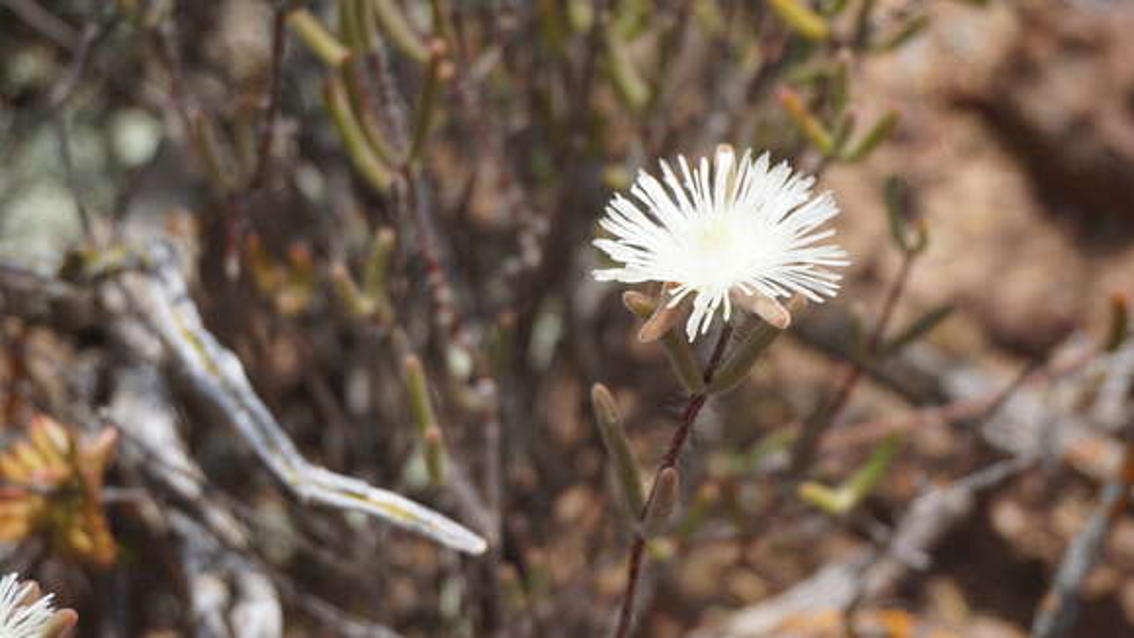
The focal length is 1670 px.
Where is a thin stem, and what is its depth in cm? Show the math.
Position in the image: (272, 100)
Edge pixels: (259, 186), (282, 10)
Apparent span = √((282 − 259)² + (186 − 10)²) = 177 px
Actual span ≈ 2.3 cm
Depth = focal length × actual span / apparent span = 1670 × 2.3 / 177 = 21.7 cm
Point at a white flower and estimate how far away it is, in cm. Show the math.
Position in the image: (724, 235)
Edge pixels: (597, 239), (845, 253)
Apparent span = √((845 − 597)² + (253 − 239)²) = 248 px
Actual span ≈ 2.6 cm
Depth = focal length × actual span / apparent span = 1670 × 2.6 / 248 = 17.5 cm
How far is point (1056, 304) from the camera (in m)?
0.300
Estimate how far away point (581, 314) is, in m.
0.298
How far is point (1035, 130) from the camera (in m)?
0.302
